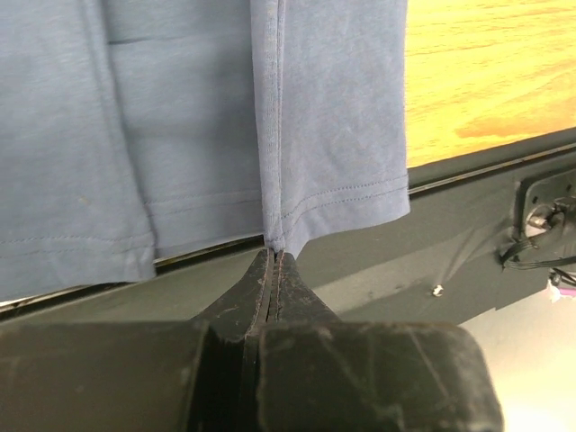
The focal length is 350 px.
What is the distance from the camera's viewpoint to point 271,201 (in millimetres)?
163

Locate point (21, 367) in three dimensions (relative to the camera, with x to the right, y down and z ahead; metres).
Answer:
(-0.024, 0.013, 0.031)

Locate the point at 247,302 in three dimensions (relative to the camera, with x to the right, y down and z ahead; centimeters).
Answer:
(-1.1, 2.1, 9.0)

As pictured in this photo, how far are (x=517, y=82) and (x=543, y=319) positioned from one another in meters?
0.242

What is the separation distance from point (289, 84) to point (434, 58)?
9.8cm

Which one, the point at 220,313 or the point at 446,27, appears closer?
the point at 220,313

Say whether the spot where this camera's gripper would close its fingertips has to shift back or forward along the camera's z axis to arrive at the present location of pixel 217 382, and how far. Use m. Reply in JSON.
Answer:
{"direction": "back", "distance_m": 0.104}

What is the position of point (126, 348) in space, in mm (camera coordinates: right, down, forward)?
(-15, 12, 32)

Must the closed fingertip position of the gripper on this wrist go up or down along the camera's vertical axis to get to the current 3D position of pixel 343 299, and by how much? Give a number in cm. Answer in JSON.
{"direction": "down", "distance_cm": 3.5}

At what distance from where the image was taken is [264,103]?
6.07 inches

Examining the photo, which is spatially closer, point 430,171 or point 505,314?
point 430,171

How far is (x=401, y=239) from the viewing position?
23.7 centimetres

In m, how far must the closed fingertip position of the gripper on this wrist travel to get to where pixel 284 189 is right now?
0.038

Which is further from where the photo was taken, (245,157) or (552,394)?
(552,394)

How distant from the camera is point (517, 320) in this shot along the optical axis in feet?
1.069

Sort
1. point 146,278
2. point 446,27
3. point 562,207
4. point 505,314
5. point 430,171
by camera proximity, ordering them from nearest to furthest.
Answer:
1. point 146,278
2. point 446,27
3. point 430,171
4. point 562,207
5. point 505,314

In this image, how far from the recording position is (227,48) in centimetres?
15.3

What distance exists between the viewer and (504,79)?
0.749ft

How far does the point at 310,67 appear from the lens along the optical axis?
0.163 metres

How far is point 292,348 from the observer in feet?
0.106

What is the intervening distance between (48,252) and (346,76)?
0.524ft

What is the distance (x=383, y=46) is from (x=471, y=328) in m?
0.243

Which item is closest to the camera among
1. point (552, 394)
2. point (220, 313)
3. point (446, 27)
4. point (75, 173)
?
point (220, 313)

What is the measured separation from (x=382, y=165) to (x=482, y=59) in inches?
4.06

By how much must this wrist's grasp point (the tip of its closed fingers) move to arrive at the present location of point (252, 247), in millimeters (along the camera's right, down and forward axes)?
(-15, -2, 45)

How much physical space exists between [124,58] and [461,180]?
21.8 centimetres

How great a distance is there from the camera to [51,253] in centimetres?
15.6
